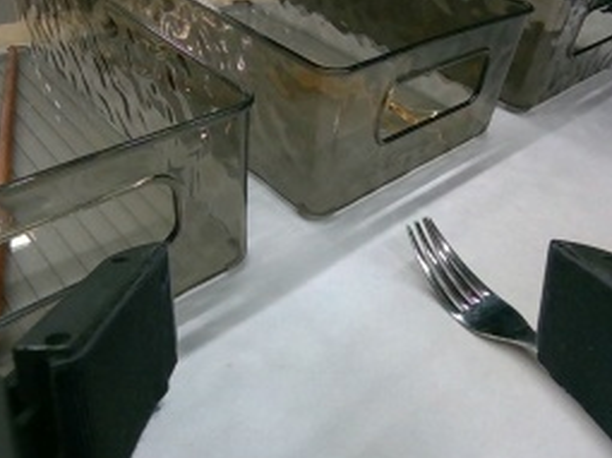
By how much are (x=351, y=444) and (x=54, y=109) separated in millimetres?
248

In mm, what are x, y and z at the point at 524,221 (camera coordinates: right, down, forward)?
(110, -4, 260)

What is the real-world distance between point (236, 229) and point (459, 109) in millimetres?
147

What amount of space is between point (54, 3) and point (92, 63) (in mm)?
46

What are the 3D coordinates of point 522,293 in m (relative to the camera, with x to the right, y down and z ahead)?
(0.094, 0.028, 0.223)

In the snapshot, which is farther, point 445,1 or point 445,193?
point 445,1

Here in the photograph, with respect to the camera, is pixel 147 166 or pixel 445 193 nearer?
pixel 147 166

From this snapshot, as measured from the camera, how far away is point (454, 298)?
21.5 centimetres

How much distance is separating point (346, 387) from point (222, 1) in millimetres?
368

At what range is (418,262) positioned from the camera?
0.769 ft

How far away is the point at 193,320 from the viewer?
0.200 meters

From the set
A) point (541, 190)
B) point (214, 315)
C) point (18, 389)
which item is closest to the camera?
point (18, 389)

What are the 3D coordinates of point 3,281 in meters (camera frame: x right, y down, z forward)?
(-0.116, 0.020, 0.201)

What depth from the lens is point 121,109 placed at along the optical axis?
0.890ft

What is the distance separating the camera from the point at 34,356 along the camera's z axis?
6.2 cm

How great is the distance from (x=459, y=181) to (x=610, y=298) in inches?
8.22

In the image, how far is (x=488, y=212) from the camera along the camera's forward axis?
0.264 meters

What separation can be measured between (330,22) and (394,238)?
0.728ft

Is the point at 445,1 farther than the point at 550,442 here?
Yes

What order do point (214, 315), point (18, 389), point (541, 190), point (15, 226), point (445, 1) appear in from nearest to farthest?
point (18, 389), point (15, 226), point (214, 315), point (541, 190), point (445, 1)

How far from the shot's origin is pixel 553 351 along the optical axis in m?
0.095

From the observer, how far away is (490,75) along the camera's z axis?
28.1 centimetres

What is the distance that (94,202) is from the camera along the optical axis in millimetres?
154
